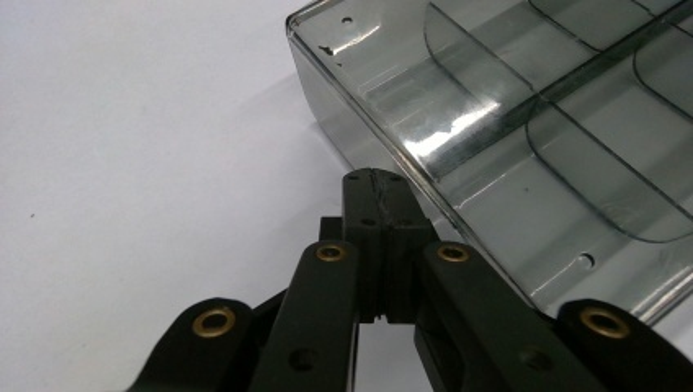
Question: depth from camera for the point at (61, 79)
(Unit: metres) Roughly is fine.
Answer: 0.18 m

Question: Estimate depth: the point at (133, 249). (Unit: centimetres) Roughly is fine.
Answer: 14 cm

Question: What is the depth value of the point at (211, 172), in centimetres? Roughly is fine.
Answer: 15 cm

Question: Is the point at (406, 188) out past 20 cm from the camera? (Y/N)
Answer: N

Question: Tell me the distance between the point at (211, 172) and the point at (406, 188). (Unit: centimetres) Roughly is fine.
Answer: 9 cm

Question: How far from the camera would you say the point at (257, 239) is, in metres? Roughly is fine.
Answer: 0.14 m

